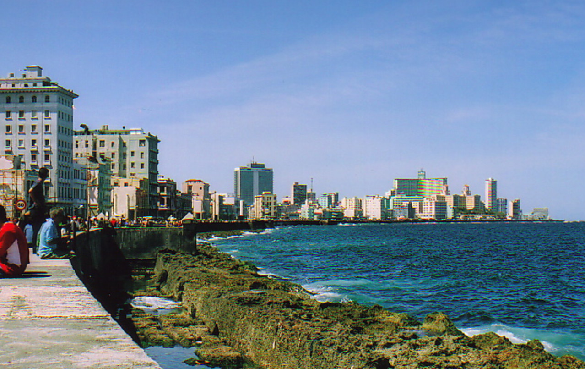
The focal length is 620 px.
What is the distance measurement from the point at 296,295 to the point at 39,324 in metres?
15.2

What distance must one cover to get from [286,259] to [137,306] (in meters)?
33.8

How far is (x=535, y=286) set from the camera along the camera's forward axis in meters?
33.9

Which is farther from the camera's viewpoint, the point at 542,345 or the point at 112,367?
the point at 542,345

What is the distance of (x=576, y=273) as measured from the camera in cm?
4236

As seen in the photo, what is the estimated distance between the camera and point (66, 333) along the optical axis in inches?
217

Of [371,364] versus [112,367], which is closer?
[112,367]

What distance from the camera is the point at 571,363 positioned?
1290 centimetres

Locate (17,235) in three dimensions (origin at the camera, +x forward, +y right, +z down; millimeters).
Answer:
(9137, -4123, 762)

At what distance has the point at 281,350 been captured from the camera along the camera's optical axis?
1166 cm

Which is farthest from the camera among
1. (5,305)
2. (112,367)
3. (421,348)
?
(421,348)

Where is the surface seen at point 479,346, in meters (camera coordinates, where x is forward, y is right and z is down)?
(13.84, 4.09, 3.55)

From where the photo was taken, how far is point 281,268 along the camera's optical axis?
147 ft

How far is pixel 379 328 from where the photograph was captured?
1508 centimetres

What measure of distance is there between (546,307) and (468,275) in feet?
41.0

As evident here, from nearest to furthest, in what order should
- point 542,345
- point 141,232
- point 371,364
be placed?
point 371,364, point 542,345, point 141,232

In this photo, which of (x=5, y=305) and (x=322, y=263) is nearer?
(x=5, y=305)

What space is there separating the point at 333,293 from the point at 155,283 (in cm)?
832

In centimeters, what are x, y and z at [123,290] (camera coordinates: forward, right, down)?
(2576, -707, 445)

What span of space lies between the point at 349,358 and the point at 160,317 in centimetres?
934

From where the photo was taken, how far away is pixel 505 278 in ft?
123

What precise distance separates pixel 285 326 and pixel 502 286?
24.5 metres

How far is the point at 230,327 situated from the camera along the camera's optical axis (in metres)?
14.7
